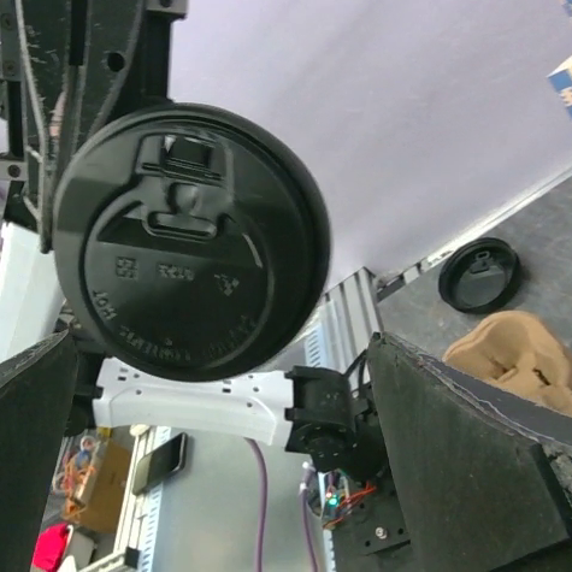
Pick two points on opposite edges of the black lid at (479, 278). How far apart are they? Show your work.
Actual span ≈ 9.1 cm
Edges: (451, 306), (510, 248)
Span in the image = √((510 - 451)² + (306 - 248)²) = 83 px
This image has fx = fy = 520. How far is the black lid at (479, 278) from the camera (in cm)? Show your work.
Depth = focal length · actual span / span in the image = 520 · 9.1 / 83 = 57.0 cm
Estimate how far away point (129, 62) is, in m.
0.20
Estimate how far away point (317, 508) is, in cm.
60.6
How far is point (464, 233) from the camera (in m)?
0.73
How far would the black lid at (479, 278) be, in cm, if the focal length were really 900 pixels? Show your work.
Depth = focal length · actual span / span in the image = 900 · 9.1 / 83 = 98.7 cm
